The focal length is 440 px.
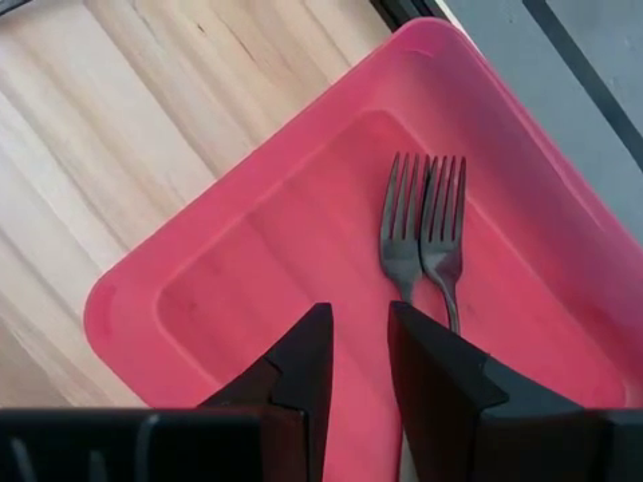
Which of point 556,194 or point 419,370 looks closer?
point 419,370

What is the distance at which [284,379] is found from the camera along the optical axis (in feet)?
0.213

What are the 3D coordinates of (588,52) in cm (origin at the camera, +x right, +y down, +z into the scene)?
(80.1, -56.4, 128.7)

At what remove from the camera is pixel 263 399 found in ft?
0.194

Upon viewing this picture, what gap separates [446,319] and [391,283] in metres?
0.036

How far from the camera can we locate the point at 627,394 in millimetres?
248

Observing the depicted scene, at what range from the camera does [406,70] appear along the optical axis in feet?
0.705

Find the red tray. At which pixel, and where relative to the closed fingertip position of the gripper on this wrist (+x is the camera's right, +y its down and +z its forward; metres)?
[300,229], offset (-0.022, -0.025, 0.116)

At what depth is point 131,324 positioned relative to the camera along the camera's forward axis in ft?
0.664

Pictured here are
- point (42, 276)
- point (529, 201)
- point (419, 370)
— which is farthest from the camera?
point (529, 201)

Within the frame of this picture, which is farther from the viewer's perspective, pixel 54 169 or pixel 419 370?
pixel 54 169

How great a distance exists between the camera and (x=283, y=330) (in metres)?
0.217

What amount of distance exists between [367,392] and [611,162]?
4.457 ft

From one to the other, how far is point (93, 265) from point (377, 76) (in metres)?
0.163

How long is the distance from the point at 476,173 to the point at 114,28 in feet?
0.661

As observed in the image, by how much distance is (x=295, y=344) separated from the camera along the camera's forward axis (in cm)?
7.8

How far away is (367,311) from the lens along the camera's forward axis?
226 millimetres

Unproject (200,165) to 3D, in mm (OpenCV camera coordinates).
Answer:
(-61, -38, 218)
